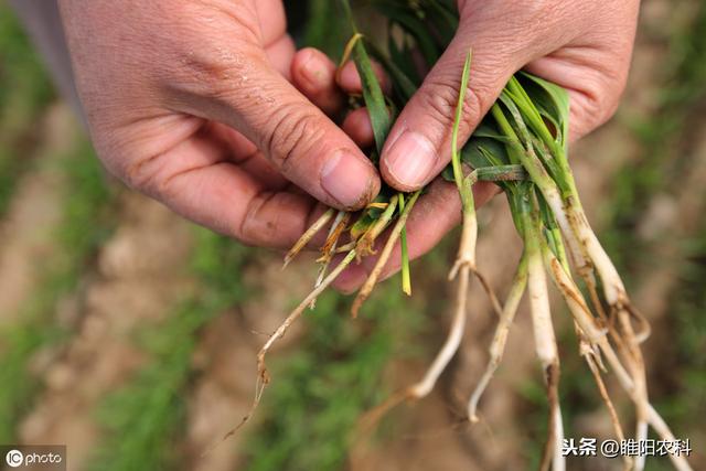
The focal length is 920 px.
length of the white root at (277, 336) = 89 millimetres
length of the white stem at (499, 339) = 56 millimetres
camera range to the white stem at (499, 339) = 307 millimetres
